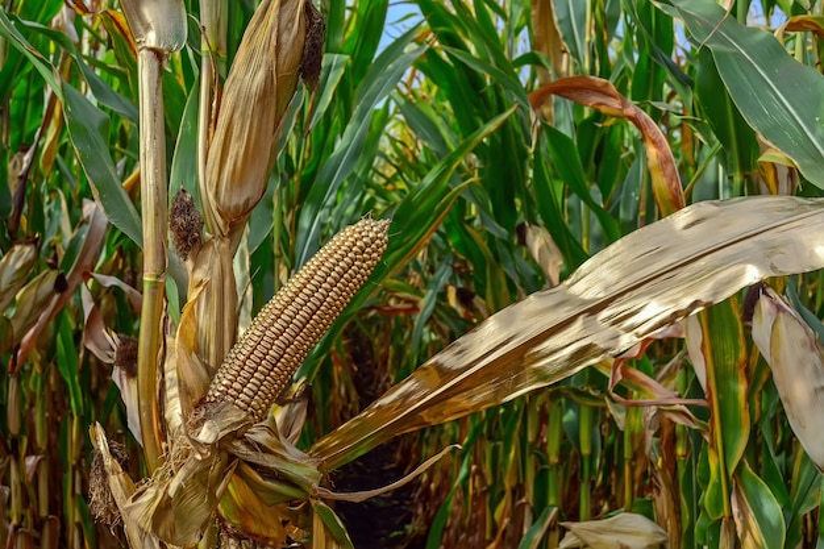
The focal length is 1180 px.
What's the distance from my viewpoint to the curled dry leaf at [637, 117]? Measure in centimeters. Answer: about 138.4 centimeters
